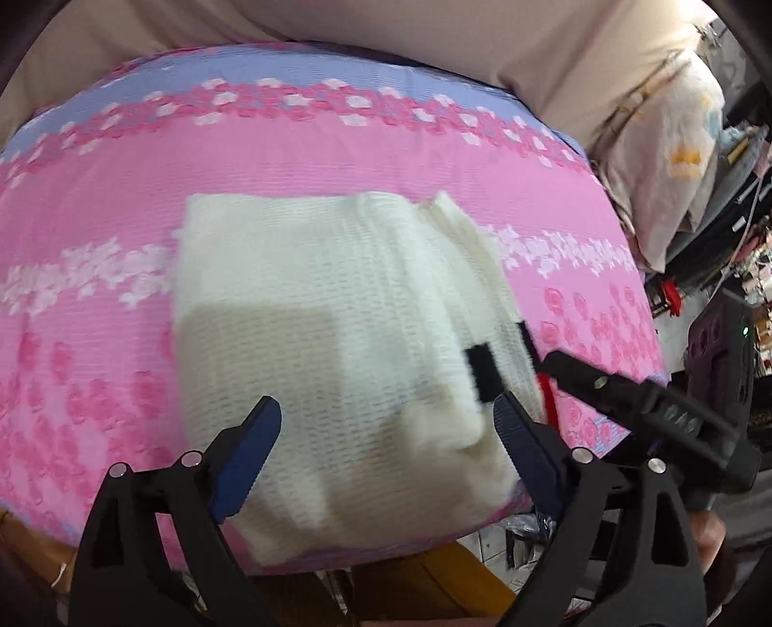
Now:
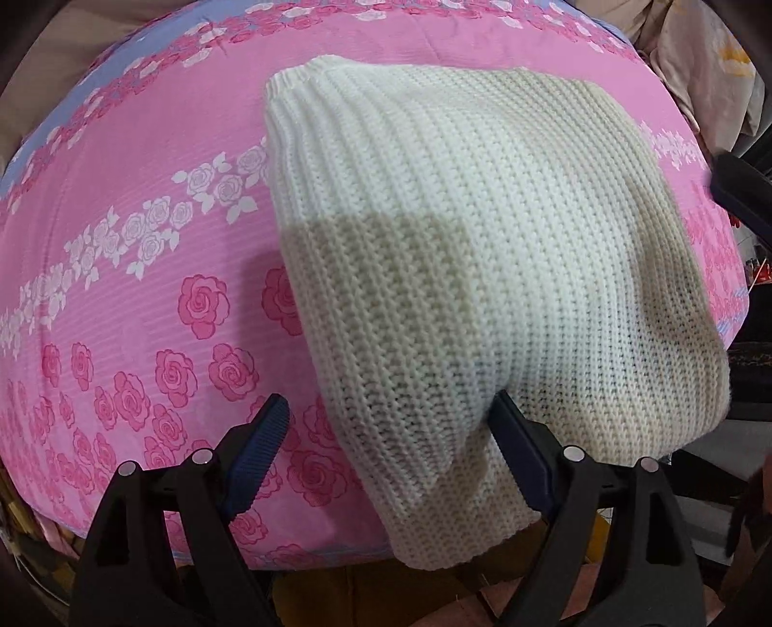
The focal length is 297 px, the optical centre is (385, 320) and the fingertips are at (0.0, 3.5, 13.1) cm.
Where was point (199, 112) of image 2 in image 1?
[202, 179]
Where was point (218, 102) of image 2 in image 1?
[218, 175]
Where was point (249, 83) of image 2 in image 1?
[243, 163]
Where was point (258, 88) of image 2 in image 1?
[249, 172]
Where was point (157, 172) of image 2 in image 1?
[160, 221]
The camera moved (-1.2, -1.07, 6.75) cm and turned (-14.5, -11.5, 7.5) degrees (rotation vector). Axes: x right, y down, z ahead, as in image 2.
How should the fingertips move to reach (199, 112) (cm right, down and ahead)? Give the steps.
Match in image 1: (202, 179)
Lens distortion: too large to triangulate
Estimated depth ≈ 16.5 cm
Right of the camera ≈ -15.6 cm
Down from the camera ≈ -17.4 cm
Offset = (right, down, depth) - fingertips = (-15.6, -17.4, 16.5) - (0.0, 3.5, 13.1) = (-15.6, -20.9, 3.4) cm
Between the fingers? no
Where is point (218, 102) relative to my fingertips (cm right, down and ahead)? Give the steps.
Match in image 1: (218, 175)
Lens distortion: too large to triangulate
Estimated depth ≈ 16.7 cm
Right of the camera ≈ -13.9 cm
Down from the camera ≈ -18.1 cm
Offset = (right, down, depth) - fingertips = (-13.9, -18.1, 16.7) - (0.0, 3.5, 13.1) = (-13.9, -21.6, 3.6) cm
Between the fingers? no
